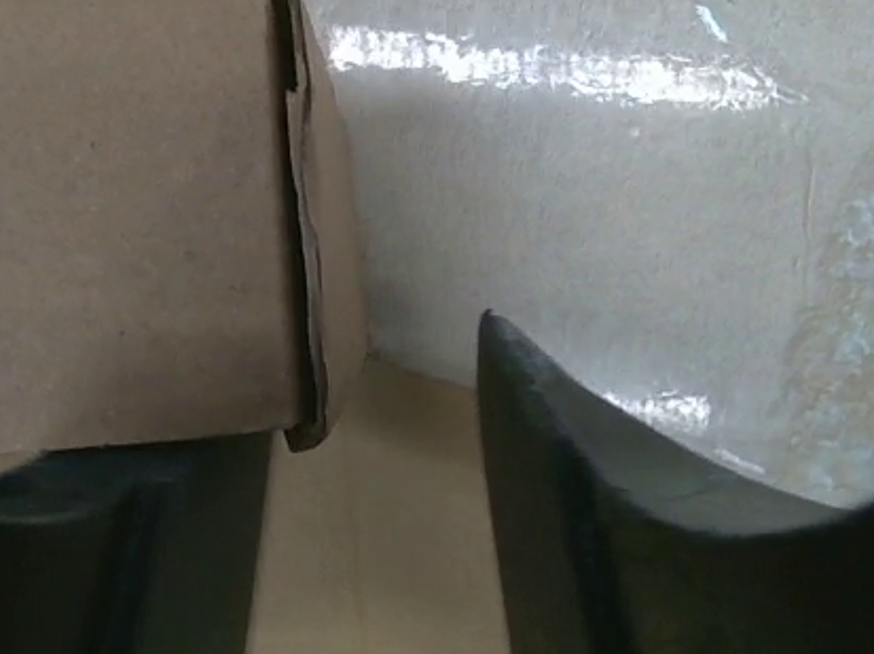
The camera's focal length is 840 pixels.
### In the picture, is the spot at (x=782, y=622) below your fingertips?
yes

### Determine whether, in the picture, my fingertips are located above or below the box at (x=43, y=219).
below

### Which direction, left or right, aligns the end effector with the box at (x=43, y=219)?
left

